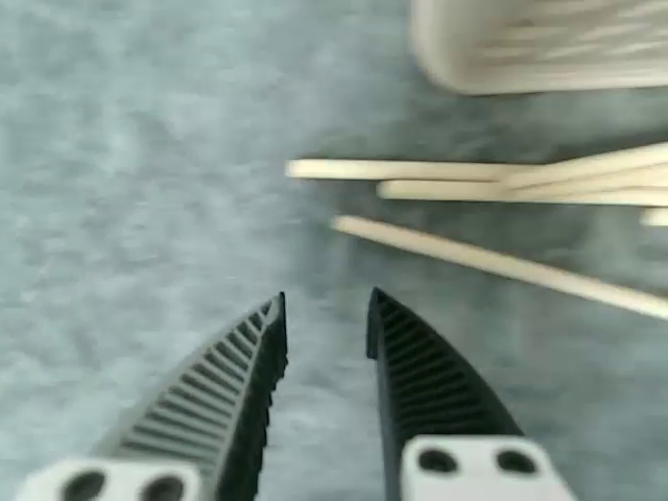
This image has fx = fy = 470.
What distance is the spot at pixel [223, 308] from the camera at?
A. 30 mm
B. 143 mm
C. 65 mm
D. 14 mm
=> B. 143 mm
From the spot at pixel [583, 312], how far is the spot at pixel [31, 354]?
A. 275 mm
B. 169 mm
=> B. 169 mm
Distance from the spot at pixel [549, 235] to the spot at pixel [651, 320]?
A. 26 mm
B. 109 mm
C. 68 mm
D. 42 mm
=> D. 42 mm
